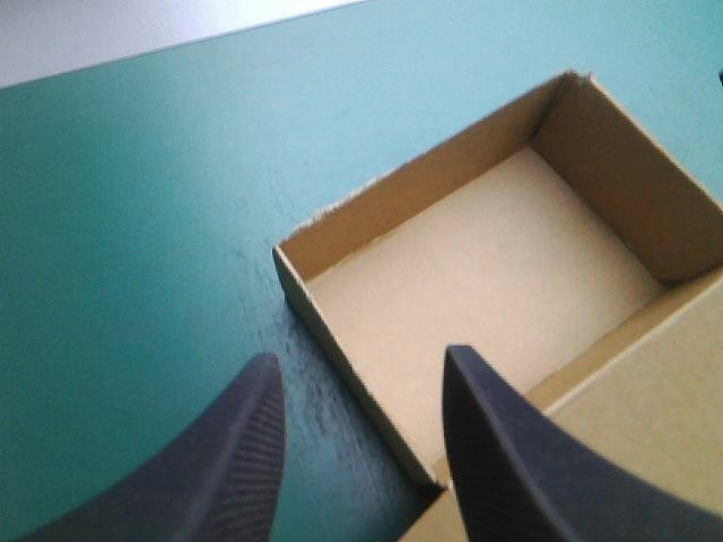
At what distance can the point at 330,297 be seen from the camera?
476mm

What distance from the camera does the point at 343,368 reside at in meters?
0.408

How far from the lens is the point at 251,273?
0.484m

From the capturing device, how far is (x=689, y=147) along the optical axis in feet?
1.796

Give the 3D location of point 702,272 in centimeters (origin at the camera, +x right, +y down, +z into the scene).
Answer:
(27.3, 2.3, 44.6)

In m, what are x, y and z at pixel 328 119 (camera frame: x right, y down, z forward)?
(-0.028, -0.122, 0.550)

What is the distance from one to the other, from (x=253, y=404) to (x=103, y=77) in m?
0.560

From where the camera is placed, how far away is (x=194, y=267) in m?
0.485

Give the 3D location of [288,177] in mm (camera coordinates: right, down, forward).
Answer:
(-64, -61, 523)

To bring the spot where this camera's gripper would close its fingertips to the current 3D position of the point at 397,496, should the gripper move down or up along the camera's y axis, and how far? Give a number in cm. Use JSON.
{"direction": "down", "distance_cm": 15.6}

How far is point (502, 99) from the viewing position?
565 mm

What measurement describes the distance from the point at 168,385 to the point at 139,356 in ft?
0.115

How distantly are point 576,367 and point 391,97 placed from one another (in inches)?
12.11

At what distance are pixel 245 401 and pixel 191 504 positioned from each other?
0.090 feet

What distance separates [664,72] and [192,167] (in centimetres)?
48.8

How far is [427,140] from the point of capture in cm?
54.4

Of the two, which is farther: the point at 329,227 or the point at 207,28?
the point at 207,28

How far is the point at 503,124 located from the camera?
45.4 cm

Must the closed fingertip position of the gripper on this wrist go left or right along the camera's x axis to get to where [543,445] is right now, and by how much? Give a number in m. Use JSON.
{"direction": "right", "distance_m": 0.025}

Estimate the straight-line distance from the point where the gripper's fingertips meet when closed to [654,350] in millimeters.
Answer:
302

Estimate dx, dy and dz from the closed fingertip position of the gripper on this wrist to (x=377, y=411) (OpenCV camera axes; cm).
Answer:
(1.2, 7.9, 24.6)

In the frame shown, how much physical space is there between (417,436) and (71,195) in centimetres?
36.7

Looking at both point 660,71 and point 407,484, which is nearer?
point 407,484

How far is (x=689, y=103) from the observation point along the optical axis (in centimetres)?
57.0

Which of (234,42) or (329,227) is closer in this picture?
(329,227)
